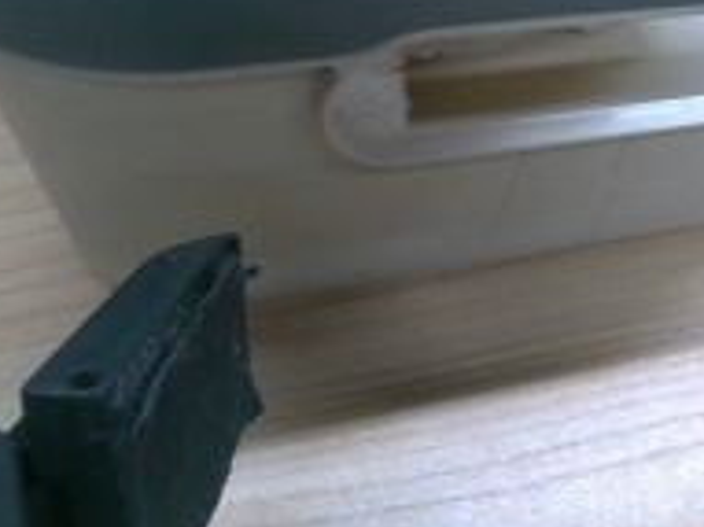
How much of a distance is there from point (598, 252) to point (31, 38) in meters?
0.129

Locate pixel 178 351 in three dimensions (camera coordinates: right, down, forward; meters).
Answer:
(-0.017, 0.009, 0.080)

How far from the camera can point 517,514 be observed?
0.482 feet

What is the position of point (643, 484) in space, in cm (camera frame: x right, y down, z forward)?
(5.6, 4.3, 15.1)

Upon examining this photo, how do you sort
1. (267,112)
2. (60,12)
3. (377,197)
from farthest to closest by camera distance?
(377,197) > (267,112) > (60,12)

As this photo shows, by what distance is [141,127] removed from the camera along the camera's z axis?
0.111 metres

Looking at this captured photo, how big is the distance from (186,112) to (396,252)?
0.200 ft

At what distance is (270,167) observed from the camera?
0.124 meters

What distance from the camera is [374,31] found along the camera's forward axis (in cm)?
9.8

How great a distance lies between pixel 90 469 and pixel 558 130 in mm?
91

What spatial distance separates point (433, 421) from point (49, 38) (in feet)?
0.322

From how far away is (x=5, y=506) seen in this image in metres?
0.062

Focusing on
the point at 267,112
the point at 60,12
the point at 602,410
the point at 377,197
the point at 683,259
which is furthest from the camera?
the point at 683,259

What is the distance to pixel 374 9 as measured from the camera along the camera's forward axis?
0.311ft

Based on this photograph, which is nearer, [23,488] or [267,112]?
[23,488]

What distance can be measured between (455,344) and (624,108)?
0.196 feet

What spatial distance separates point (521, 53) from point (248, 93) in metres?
0.125

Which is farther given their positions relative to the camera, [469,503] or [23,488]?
[469,503]

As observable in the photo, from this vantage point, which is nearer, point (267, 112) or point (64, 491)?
point (64, 491)

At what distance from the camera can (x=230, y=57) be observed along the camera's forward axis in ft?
0.315

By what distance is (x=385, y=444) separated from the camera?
0.153 metres

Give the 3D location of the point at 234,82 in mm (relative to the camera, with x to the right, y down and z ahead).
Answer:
(-15, -23, 105)

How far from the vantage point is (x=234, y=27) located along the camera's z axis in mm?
93
